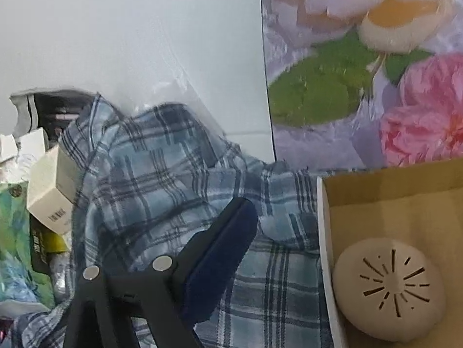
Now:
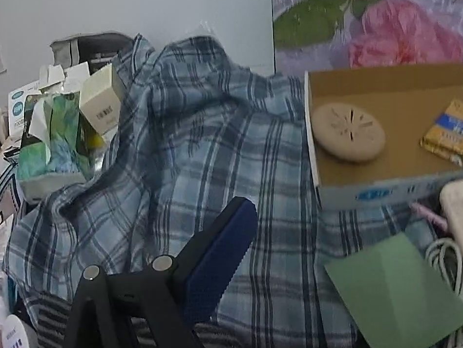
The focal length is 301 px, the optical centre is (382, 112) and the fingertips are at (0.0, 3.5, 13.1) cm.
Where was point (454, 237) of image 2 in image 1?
out of view
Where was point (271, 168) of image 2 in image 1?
[277, 334]
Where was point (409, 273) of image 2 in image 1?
out of view
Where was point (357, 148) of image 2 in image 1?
[406, 324]
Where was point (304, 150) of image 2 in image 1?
[321, 303]
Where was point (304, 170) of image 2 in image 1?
[325, 344]
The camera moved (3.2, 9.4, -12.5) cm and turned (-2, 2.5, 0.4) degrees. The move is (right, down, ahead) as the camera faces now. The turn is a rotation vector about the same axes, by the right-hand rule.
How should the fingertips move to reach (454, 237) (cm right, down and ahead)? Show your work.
In image 1: out of view, so can't triangulate
Depth ≈ 20.9 cm
Right of the camera ≈ 5.5 cm
Down from the camera ≈ 9.4 cm
From the fingertips = (right, down, depth) - fingertips = (5.5, 9.4, 20.9) - (0.0, 3.5, 13.1) = (5.5, 5.9, 7.8) cm
Would closing now pinch that exact spot? no
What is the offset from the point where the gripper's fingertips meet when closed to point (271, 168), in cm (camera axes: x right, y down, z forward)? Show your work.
In image 1: (277, 334)
Lens distortion: too large to triangulate
Depth ≈ 28.5 cm
Right of the camera ≈ -11.2 cm
Down from the camera ≈ 5.7 cm
From the fingertips = (right, down, depth) - fingertips = (-11.2, 5.7, 28.5) - (0.0, 3.5, 13.1) = (-11.2, 2.2, 15.4) cm
Would closing now pinch that exact spot? no
